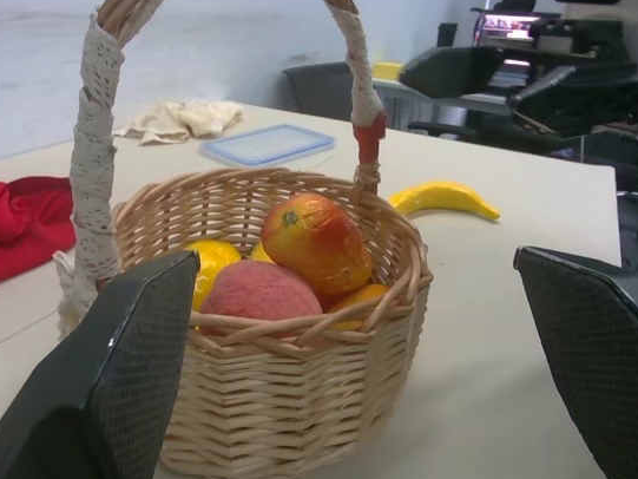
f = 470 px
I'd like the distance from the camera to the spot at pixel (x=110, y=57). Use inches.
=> 7 in.
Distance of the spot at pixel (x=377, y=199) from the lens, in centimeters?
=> 33 cm.
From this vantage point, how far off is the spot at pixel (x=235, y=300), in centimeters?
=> 22 cm.
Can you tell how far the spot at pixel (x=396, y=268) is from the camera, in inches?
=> 12 in.
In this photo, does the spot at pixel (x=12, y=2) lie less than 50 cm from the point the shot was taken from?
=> No.
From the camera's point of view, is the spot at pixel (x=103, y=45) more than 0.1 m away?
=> Yes.
